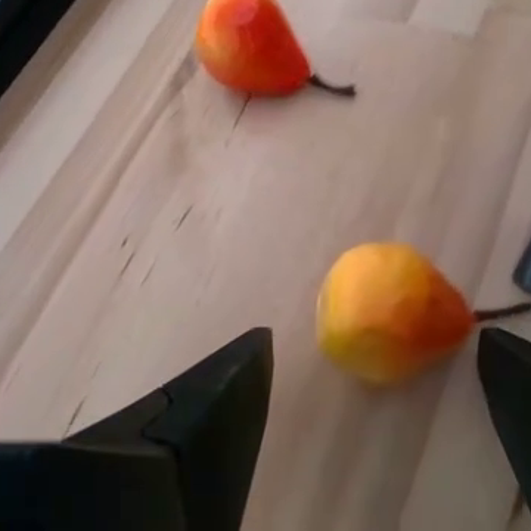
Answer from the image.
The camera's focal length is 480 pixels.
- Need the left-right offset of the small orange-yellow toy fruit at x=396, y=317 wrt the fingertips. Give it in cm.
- 0.2 centimetres to the right to line up with the small orange-yellow toy fruit at x=396, y=317.
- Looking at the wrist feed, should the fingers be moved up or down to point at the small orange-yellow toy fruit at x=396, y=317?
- In the picture, up.
